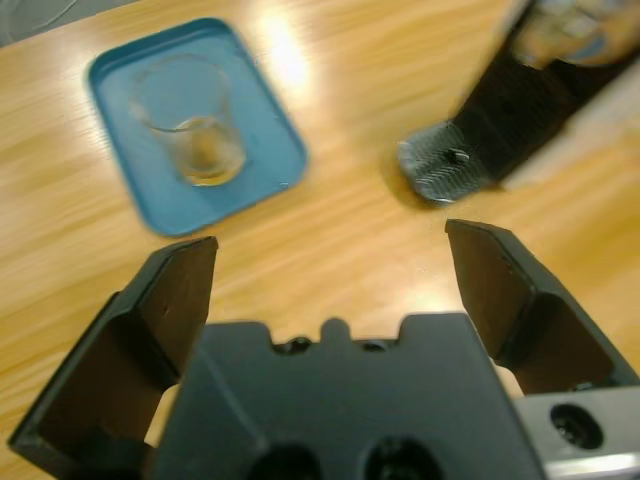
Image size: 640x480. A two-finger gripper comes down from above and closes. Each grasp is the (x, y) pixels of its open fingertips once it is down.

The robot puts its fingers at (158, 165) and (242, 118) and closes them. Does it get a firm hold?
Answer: Yes

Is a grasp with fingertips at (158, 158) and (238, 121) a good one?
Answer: Yes

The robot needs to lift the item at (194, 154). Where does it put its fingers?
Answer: [[148, 154], [247, 131]]

